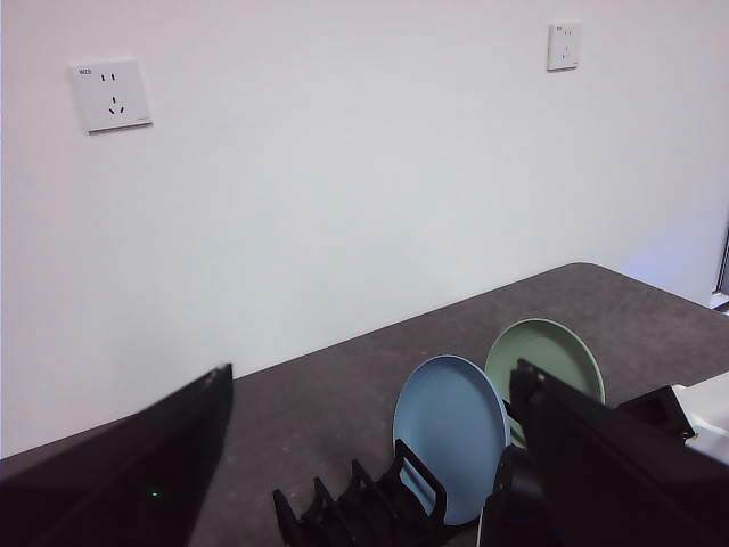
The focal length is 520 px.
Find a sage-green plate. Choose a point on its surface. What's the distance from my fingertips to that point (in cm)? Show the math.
Where the fingertips would meet: pixel (372, 378), depth ≈ 13.3 cm
Sage-green plate: pixel (545, 342), depth ≈ 73.6 cm
Ahead = object depth - fingertip depth = 73.6 - 13.3 = 60.3 cm
Right of the fingertips ≈ 24.4 cm
Down from the fingertips ≈ 7.0 cm
Straight-line distance = √(ahead² + right² + down²) = √(60.3² + 24.4² + 7.0²) = 65.4 cm
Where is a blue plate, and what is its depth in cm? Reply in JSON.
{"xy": [451, 422], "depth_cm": 67.9}
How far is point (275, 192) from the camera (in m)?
0.887
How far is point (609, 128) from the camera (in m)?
1.212
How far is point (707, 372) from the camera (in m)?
0.872
